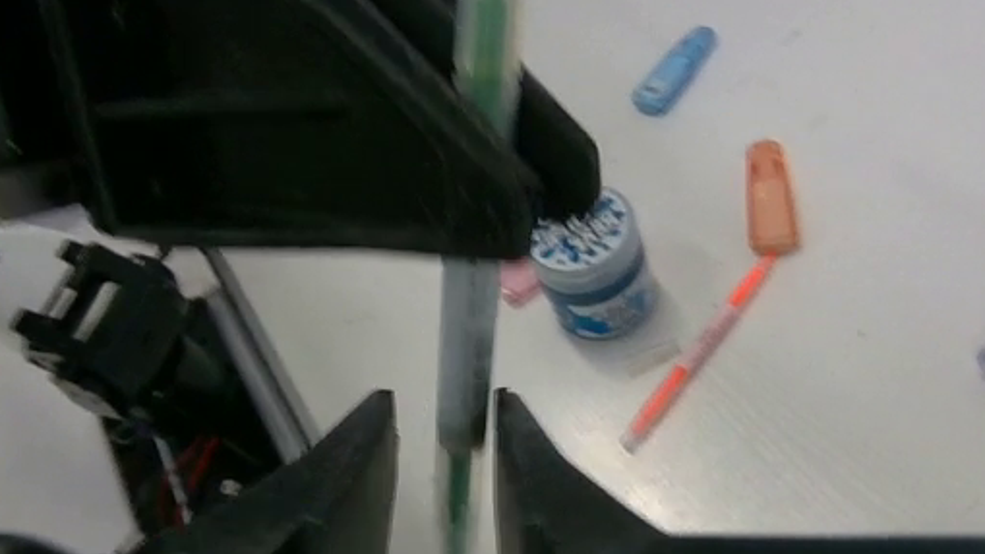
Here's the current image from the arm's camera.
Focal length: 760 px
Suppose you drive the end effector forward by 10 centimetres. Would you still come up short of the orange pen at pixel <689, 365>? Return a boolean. true
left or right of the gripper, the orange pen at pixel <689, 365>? right
